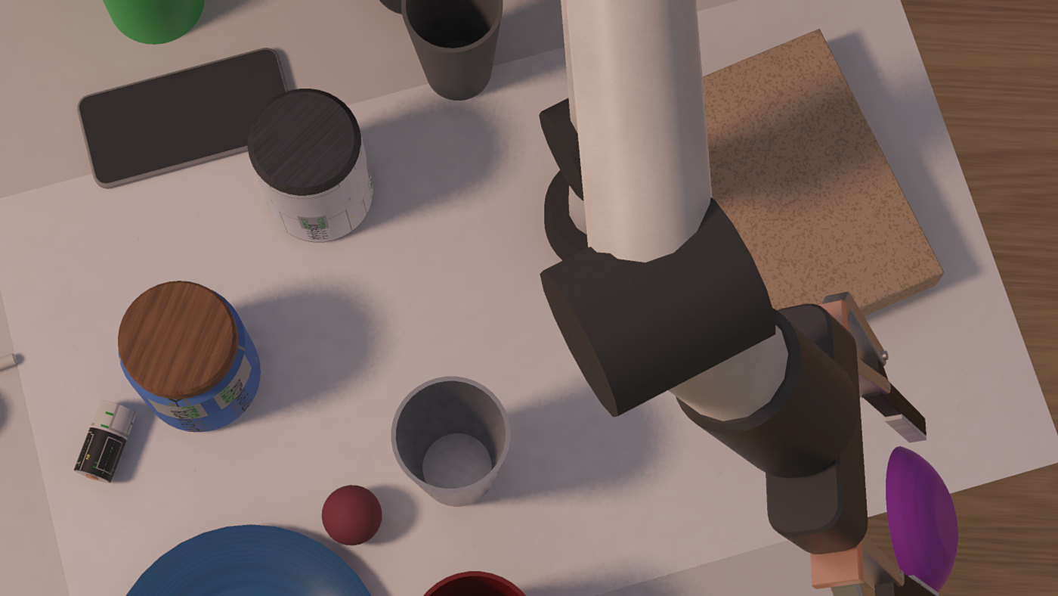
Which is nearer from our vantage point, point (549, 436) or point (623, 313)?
point (623, 313)

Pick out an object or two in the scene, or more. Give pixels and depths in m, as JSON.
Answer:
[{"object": "jar", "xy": [188, 356], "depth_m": 1.326}, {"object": "ball", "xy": [351, 515], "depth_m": 1.362}]

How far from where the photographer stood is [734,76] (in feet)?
4.76

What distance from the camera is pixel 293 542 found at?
1.38 m

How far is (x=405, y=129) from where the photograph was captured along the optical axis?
4.844 ft

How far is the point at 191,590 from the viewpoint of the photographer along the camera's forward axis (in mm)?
1380

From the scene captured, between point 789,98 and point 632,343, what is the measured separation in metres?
0.74

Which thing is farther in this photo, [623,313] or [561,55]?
[561,55]

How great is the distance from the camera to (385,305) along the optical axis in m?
1.44

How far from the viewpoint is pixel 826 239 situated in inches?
55.88

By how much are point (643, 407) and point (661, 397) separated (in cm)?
1.4

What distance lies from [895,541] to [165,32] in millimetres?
717

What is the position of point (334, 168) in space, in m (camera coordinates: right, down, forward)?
(-0.126, -0.084, 1.352)

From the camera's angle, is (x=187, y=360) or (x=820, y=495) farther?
(x=187, y=360)

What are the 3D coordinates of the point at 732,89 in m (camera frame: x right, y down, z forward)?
(0.141, -0.144, 1.449)

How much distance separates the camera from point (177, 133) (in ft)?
4.82

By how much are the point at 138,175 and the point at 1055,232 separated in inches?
42.18

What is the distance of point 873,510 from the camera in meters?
1.40
